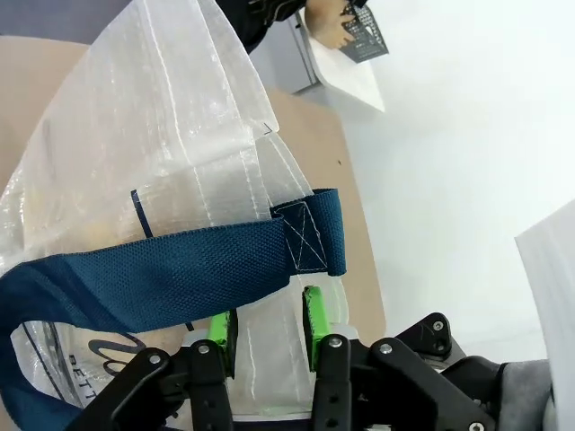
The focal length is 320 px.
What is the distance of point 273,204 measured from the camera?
135mm

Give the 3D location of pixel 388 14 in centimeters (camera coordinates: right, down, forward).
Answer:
(36.8, -84.8, 103.5)

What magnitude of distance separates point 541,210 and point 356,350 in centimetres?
111.6

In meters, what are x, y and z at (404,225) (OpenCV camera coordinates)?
(0.391, -0.023, 1.103)

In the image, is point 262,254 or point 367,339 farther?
point 367,339

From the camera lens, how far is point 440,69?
3.208 ft

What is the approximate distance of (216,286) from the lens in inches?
4.83

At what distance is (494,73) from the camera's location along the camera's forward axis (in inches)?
35.03

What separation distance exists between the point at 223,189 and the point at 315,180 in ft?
1.619

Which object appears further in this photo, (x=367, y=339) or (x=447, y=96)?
(x=447, y=96)

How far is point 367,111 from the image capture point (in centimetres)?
112.6

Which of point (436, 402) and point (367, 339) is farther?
point (367, 339)

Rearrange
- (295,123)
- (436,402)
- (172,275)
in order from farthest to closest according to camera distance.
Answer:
(295,123) > (172,275) > (436,402)

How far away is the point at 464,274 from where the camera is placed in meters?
1.008

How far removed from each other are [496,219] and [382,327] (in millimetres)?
569

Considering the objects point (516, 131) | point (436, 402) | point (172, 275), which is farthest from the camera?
point (516, 131)

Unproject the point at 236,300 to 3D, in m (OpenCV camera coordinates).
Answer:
(-0.023, 0.027, 0.128)

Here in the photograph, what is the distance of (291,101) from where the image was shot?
60.0 cm

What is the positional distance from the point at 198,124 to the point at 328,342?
0.100 meters

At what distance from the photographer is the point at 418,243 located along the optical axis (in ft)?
3.551

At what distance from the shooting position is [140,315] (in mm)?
118

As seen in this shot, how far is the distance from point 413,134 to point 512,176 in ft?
1.239

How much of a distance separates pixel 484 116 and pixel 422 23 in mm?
424
